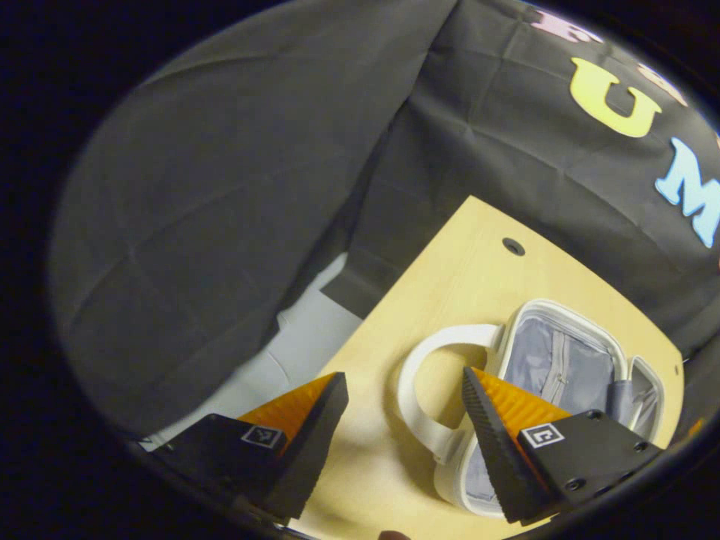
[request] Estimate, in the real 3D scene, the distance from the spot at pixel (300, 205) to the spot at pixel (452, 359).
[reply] roughly 27.1 inches
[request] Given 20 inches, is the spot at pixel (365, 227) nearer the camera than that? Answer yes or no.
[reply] no
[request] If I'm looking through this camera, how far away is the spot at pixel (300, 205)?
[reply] roughly 29.7 inches
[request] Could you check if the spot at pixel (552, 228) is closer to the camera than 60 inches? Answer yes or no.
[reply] yes
